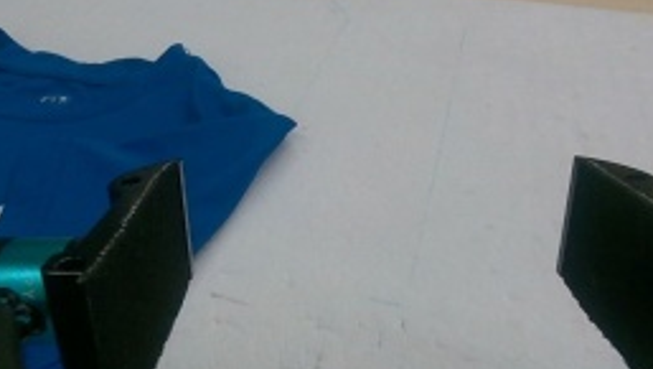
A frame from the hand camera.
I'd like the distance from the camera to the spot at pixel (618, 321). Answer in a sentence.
The spot at pixel (618, 321) lies at roughly 9.1 centimeters from the camera.

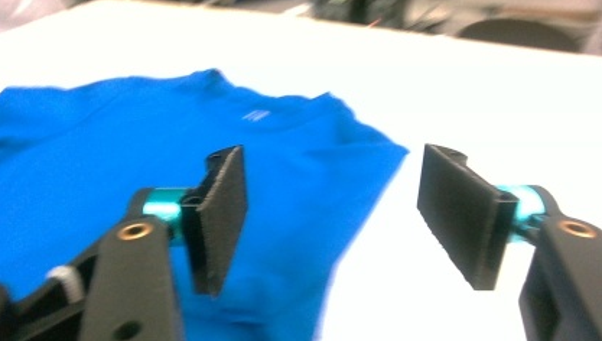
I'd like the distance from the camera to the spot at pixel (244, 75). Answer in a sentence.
The spot at pixel (244, 75) lies at roughly 32.6 centimeters from the camera.

